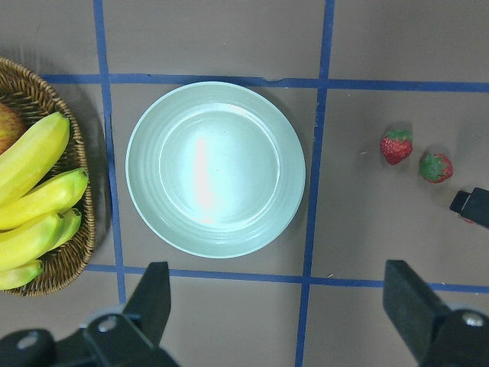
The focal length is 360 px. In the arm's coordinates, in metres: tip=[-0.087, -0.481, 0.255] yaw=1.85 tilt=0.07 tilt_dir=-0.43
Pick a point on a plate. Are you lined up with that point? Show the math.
Plate: at (216, 167)
Where the gripper would land: (276, 160)
Gap right in the picture ~ -0.067 m
Gap up in the picture ~ -0.009 m
Picture right, in the arm's axes = (cos(yaw), sin(yaw)) = (cos(1.85), sin(1.85)) = (-0.276, 0.961)
Picture up, in the arm's axes = (-sin(yaw), cos(yaw)) = (-0.961, -0.276)
Move = gap right * picture right + gap up * picture up = -0.067 * (-0.276, 0.961) + (-0.009) * (-0.961, -0.276) = (0.027, -0.062) m
New position = tip + move = (-0.087, -0.481) + (0.027, -0.062) = (-0.060, -0.543) m
Length of the move = sqrt(0.027**2 + (-0.062)**2) = 0.068 m
Lined up (within 0.02 m)? 0.068 >= 0.02, so no
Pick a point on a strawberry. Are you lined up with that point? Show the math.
Strawberry: at (396, 144)
Where the gripper would land: (276, 160)
Gap right in the picture ~ 0.123 m
Gap up in the picture ~ 0.018 m
Picture right, in the arm's axes = (cos(yaw), sin(yaw)) = (cos(1.85), sin(1.85)) = (-0.276, 0.961)
Picture up, in the arm's axes = (-sin(yaw), cos(yaw)) = (-0.961, -0.276)
Move = gap right * picture right + gap up * picture up = 0.123 * (-0.276, 0.961) + 0.018 * (-0.961, -0.276) = (-0.051, 0.113) m
New position = tip + move = (-0.087, -0.481) + (-0.051, 0.113) = (-0.138, -0.368) m
Length of the move = sqrt((-0.051)**2 + 0.113**2) = 0.124 m
Lined up (within 0.02 m)? 0.124 >= 0.02, so no
